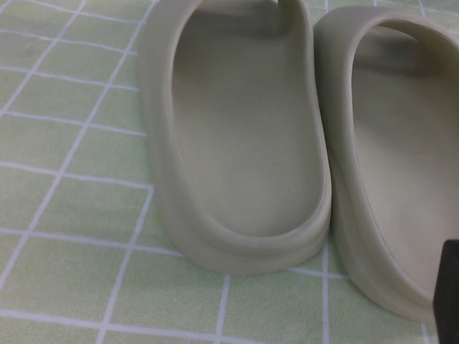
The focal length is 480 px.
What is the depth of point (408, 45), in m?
0.308
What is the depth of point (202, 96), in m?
0.294
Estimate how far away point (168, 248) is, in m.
0.237
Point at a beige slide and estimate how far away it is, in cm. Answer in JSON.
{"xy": [226, 67], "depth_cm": 31.8}
